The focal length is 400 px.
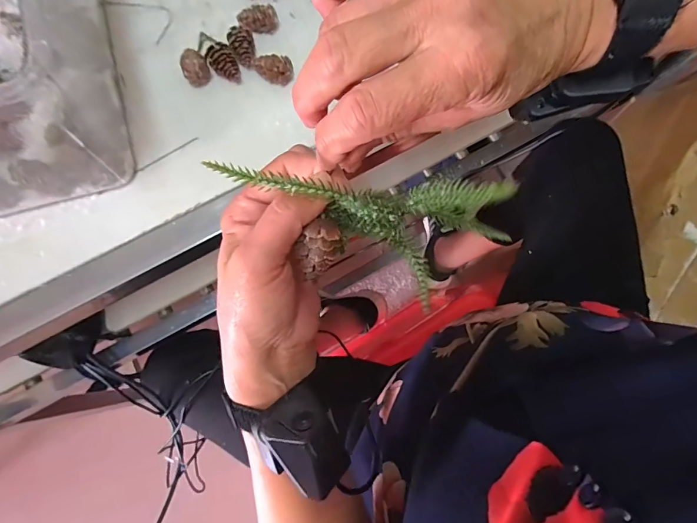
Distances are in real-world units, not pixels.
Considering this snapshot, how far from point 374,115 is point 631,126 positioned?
0.903 m

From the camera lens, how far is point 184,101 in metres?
0.357

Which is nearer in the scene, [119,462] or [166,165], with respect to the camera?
[166,165]

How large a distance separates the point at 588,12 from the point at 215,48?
11.45 inches

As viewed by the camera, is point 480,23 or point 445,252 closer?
point 480,23

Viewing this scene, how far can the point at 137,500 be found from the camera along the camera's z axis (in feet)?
3.519

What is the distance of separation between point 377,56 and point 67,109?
29.0cm

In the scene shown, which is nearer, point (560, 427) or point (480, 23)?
point (480, 23)

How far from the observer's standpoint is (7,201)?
0.318 meters

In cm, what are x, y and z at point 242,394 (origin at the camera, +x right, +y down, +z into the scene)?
(-6.1, 7.7, 23.0)

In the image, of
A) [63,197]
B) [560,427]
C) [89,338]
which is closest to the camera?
[560,427]

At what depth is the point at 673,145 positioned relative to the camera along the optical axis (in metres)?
0.714

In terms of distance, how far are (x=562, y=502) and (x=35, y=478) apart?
131.0 cm

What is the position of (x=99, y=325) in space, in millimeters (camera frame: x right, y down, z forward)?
(-304, 79, 488)

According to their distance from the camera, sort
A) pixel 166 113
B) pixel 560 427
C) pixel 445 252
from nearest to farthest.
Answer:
pixel 560 427 → pixel 166 113 → pixel 445 252

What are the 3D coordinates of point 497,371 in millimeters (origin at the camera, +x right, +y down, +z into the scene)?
(108, 79, 288)

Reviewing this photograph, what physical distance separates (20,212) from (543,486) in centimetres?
41.1

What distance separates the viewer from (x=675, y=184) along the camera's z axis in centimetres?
68.3

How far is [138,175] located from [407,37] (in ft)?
0.913

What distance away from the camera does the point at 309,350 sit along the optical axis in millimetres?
242

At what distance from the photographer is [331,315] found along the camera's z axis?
0.839 metres

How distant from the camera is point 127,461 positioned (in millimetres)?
1091

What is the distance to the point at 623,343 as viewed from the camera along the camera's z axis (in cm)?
27.8
